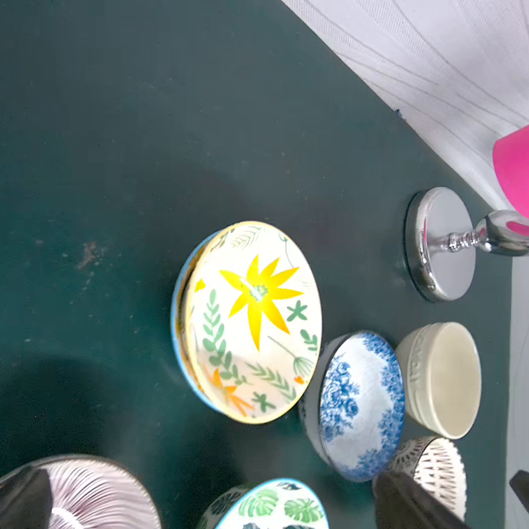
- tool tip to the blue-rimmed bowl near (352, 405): 23.6cm.
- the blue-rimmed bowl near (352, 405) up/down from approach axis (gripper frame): Down: 12.4cm.
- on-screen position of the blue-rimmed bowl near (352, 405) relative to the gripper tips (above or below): Above.
